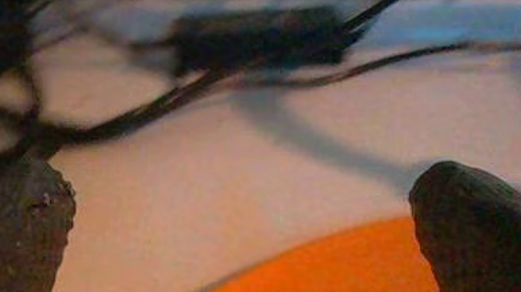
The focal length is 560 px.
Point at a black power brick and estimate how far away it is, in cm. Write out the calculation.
Pixel: (296, 37)
Endpoints: (166, 45), (358, 34)
Apparent size = sqrt((358 - 166)**2 + (45 - 34)**2) = 192 px
Physical size ~ 14.2 cm
Depth = focal length * physical size / apparent size = 560 * 14.2 / 192 = 41.4 cm
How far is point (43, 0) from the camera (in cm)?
46.2
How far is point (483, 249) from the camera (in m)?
0.080
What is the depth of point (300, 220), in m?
0.267
